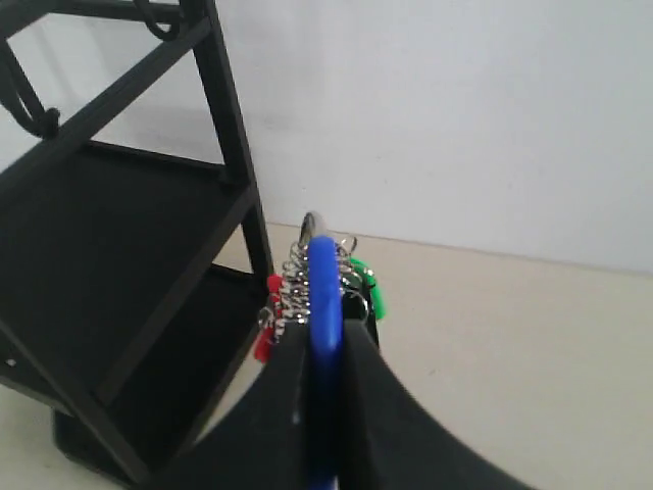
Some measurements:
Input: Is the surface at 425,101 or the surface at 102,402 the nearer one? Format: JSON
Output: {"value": "surface at 102,402"}
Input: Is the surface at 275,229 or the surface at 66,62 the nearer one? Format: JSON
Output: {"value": "surface at 66,62"}
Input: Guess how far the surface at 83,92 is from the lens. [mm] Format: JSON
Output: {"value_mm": 570}
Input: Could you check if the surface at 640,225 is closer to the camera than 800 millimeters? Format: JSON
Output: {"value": true}
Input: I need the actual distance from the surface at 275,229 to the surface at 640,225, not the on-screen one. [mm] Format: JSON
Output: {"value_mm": 408}
